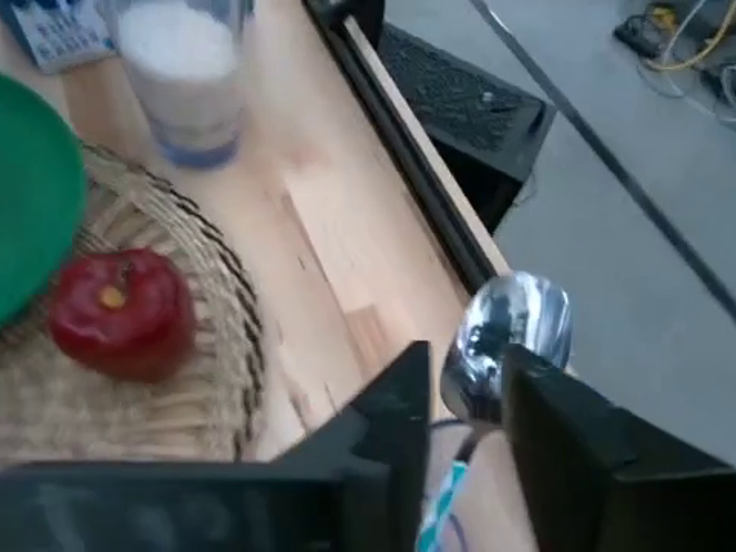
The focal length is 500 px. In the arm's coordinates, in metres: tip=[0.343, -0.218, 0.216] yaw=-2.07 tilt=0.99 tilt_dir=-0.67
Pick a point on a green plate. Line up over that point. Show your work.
Green plate: at (11, 140)
Where the gripper would land: (345, 523)
Offset right in the picture ~ -0.247 m
Offset up in the picture ~ 0.215 m
Picture right, in the arm's axes = (cos(yaw), sin(yaw)) = (cos(-2.07), sin(-2.07)) = (-0.479, -0.878)
Picture up, in the arm's axes = (-sin(yaw), cos(yaw)) = (0.878, -0.479)
Move = offset right * picture right + offset up * picture up = -0.247 * (-0.479, -0.878) + 0.215 * (0.878, -0.479) = (0.307, 0.114) m
Target = tip + move = (0.343, -0.218) + (0.307, 0.114) = (0.650, -0.104) m
Length of the move = sqrt(0.307**2 + 0.114**2) = 0.327 m
Lined up before moving (within 0.02 m)? 0.327 >= 0.02, so no
